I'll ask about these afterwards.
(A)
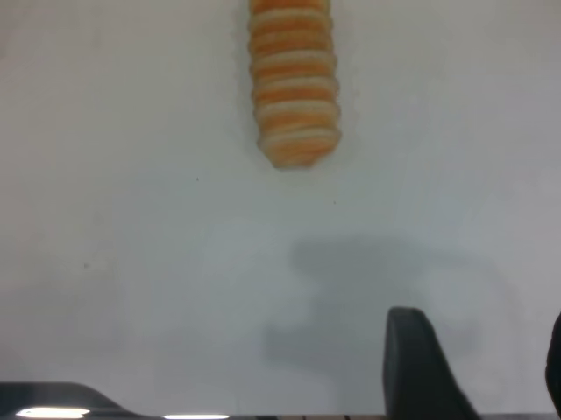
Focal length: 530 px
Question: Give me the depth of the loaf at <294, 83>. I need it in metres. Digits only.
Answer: 0.375

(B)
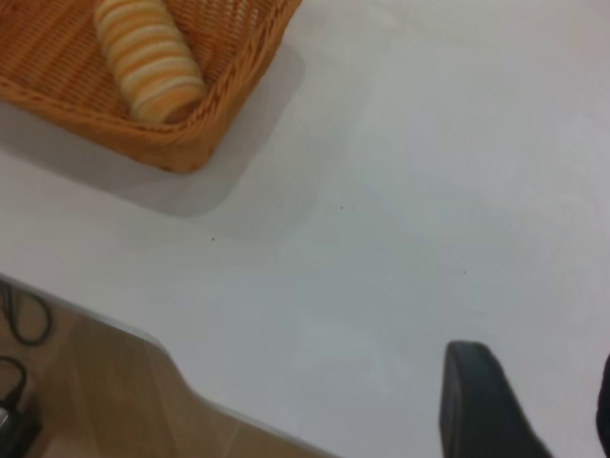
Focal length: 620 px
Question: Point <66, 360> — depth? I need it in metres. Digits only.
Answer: 1.457

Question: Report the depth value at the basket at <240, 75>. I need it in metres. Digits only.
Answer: 0.426

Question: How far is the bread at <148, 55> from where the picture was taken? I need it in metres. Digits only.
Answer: 0.475

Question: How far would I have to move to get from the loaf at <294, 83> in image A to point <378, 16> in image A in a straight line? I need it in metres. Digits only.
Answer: 0.106

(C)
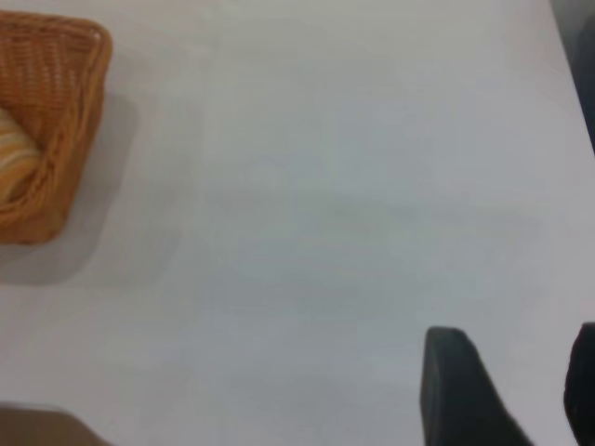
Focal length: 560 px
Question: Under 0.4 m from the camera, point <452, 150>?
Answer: no

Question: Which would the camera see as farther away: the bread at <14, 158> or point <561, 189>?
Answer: point <561, 189>

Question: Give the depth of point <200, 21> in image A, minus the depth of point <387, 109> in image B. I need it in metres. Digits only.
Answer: -0.118

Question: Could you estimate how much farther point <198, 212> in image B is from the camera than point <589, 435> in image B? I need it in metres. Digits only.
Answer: 0.063

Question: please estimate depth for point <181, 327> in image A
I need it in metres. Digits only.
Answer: 0.399

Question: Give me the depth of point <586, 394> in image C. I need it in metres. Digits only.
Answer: 0.121

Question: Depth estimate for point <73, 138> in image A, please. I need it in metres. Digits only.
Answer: 0.409

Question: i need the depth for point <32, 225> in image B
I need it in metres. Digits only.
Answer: 0.465

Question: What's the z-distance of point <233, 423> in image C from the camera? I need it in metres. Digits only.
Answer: 0.403

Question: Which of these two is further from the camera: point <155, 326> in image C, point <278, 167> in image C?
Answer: point <278, 167> in image C

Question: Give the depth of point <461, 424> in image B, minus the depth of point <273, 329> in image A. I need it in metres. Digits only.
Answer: -0.305

